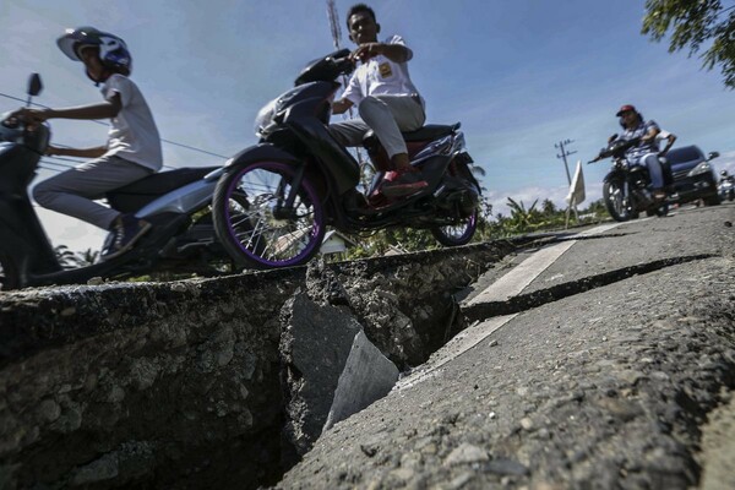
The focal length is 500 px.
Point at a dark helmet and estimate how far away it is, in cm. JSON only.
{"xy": [99, 41], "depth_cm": 272.4}
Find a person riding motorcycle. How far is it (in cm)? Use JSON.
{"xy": [119, 147], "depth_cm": 272.4}
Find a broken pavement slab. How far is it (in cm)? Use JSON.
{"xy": [327, 369], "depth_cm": 137.5}
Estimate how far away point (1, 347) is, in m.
1.02
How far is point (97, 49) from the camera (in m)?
2.72
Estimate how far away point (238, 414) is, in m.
1.35
